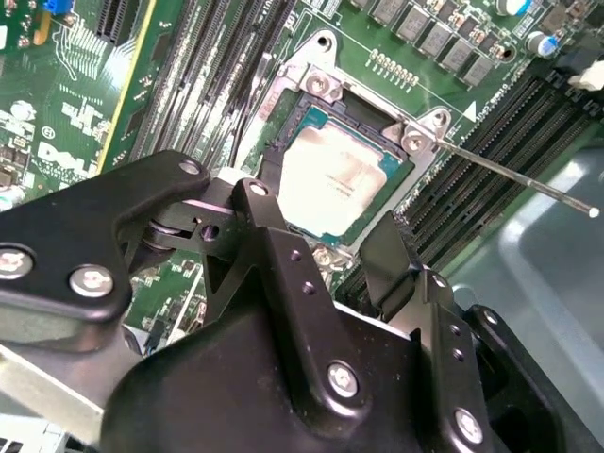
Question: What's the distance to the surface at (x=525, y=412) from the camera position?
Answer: ~3.5 inches

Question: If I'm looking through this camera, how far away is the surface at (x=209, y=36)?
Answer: ~5.3 inches

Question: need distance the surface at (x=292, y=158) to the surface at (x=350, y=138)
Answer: ~1.0 inches

